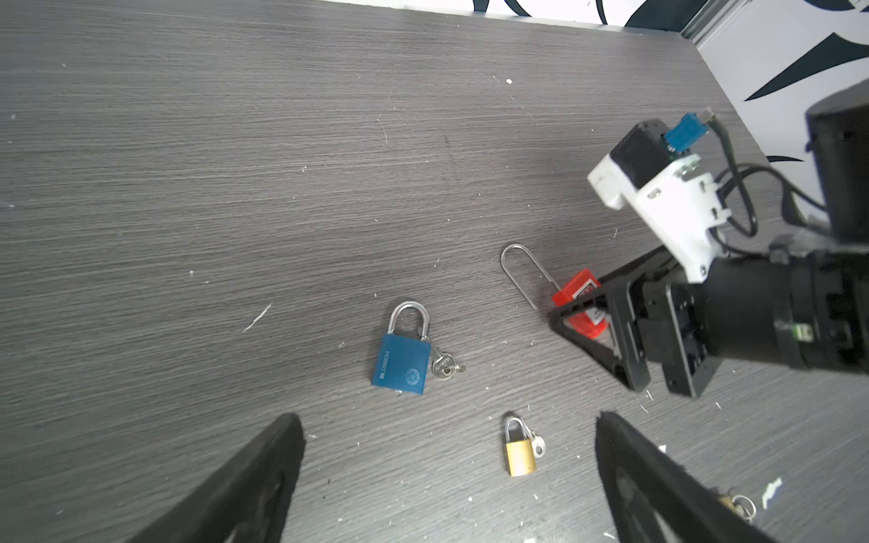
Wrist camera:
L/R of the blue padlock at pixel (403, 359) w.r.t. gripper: left
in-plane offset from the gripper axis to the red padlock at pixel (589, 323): 120 millimeters to the right; 67 millimeters down
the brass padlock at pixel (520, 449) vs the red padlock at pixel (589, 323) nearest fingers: the brass padlock
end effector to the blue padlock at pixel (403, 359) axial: 106 millimeters
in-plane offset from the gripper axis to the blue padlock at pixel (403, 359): 29 millimeters to the left; 71 millimeters down
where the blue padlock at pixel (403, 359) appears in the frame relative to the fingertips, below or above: above
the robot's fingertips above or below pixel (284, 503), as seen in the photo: above
